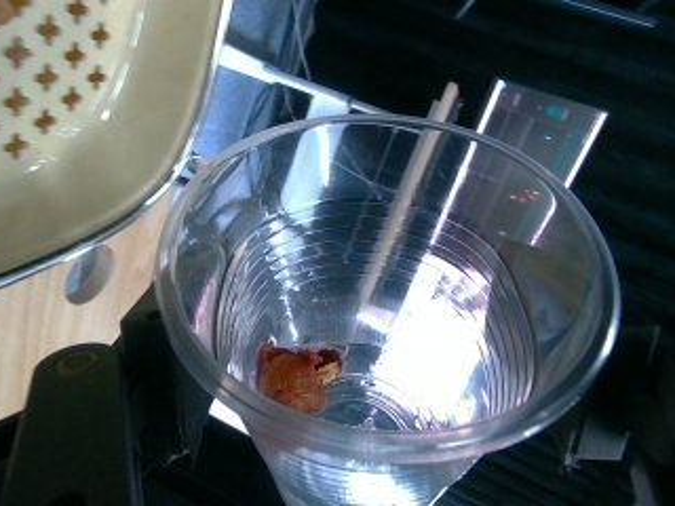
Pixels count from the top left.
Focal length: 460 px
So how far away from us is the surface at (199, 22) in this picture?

5.7 in

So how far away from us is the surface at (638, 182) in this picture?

77.1 in

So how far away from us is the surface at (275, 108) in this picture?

80.0 in

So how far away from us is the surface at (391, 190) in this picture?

5.2 in

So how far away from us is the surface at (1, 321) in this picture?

10.9 in

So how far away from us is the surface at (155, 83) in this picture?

5.8 in

